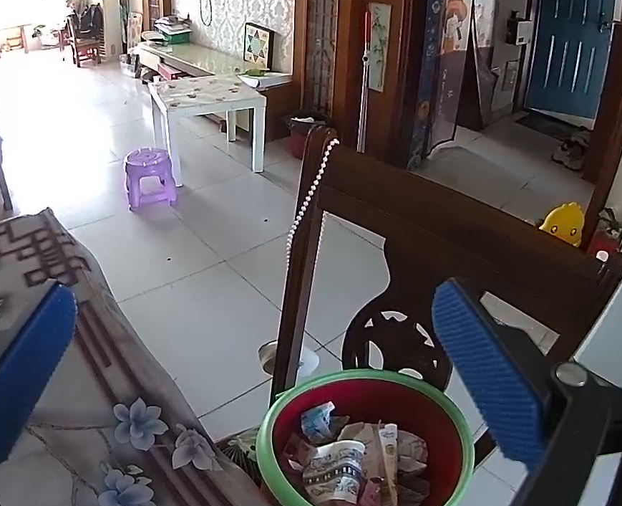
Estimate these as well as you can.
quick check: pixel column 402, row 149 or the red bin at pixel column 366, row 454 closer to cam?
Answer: red bin at pixel column 366, row 454
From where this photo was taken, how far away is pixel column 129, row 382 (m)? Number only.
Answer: 0.463
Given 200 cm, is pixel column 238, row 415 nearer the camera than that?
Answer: Yes
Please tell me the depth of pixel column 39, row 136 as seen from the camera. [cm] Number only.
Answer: 268.1
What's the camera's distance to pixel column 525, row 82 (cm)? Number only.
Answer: 360.9
